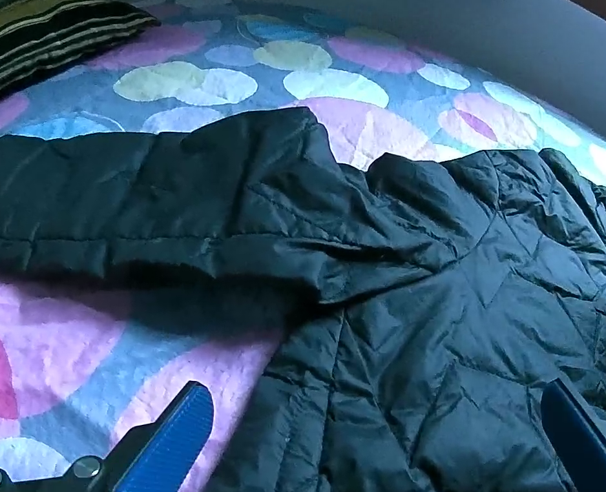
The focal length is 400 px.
(1) From this vantage point, how far off is the spot at (366, 342)? Tell me briefly.
Solution: 18.1cm or so.
(2) Camera distance of the spot at (603, 238)? Answer in a sentence.
Solution: It's 30.3cm away.
(3) Which is farther out, the spot at (403, 424) or the spot at (193, 295)? Answer in a sentence.
Solution: My answer is the spot at (193, 295).
(4) Say how far the spot at (193, 295) is from the spot at (366, 342). Answer in a sentence.
Solution: It comes to 9.3cm.
(5) What is the Euclidean distance between the spot at (403, 424) and the spot at (603, 238)? Tell me briefly.
Solution: About 30.0cm, straight-line.
